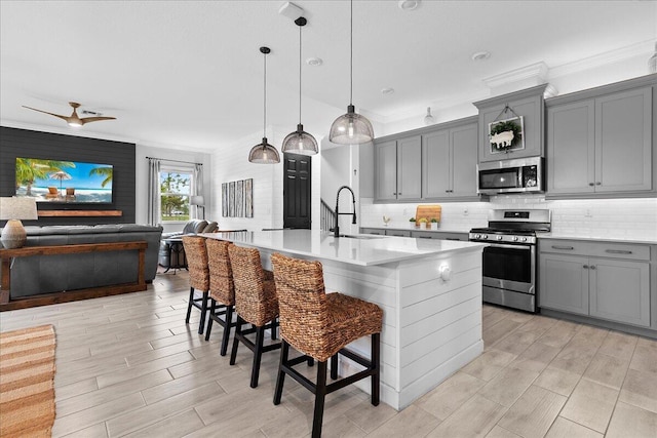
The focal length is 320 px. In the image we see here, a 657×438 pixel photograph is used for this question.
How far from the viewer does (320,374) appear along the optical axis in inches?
67.7

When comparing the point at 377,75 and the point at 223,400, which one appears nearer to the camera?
the point at 223,400

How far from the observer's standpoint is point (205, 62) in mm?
3887

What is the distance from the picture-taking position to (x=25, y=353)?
8.82 feet

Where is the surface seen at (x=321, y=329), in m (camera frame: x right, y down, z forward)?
(-0.04, 0.58, 1.71)

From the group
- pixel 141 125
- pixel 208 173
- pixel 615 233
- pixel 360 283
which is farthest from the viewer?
pixel 208 173

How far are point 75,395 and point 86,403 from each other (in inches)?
6.6

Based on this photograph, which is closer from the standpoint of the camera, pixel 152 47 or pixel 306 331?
pixel 306 331

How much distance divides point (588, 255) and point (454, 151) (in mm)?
2192

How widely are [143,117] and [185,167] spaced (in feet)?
9.26

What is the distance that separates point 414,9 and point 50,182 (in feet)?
25.7

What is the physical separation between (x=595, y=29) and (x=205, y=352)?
186 inches

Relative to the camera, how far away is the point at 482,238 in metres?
4.20

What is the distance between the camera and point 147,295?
15.0ft

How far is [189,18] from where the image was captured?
300cm

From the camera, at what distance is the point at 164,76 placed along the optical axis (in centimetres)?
433

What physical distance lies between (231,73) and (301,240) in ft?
8.89

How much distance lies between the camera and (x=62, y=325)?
3393 millimetres

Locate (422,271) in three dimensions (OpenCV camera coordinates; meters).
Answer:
(0.60, 0.34, 2.08)

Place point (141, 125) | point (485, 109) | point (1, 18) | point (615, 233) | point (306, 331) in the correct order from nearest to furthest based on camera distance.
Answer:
point (306, 331) < point (1, 18) < point (615, 233) < point (485, 109) < point (141, 125)

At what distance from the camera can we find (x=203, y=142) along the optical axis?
8.27m

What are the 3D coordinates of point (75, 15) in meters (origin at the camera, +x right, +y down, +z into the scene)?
(-2.32, -1.86, 2.98)

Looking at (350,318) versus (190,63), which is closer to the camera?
(350,318)
